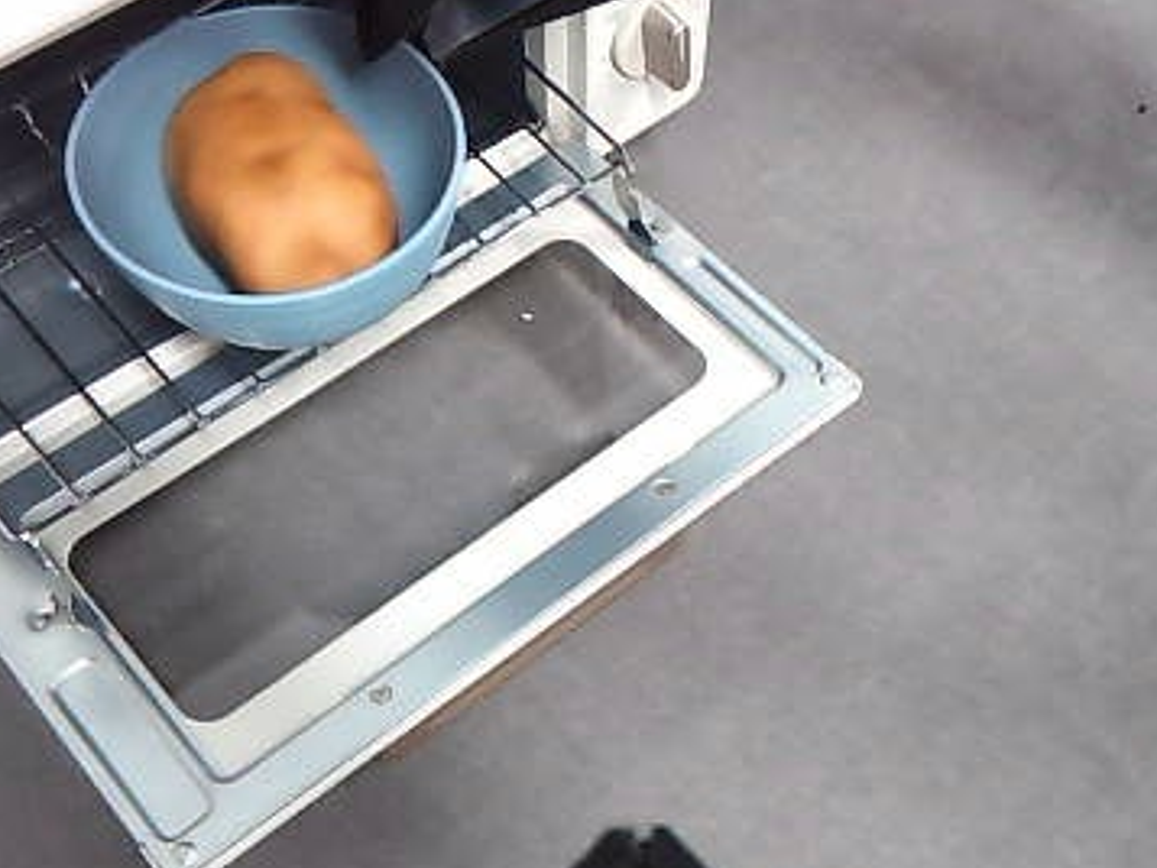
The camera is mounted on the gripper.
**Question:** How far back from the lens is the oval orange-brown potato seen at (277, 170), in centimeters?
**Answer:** Depth: 44.8 cm.

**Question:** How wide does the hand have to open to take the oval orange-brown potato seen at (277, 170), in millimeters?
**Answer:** I'd say 58 mm.

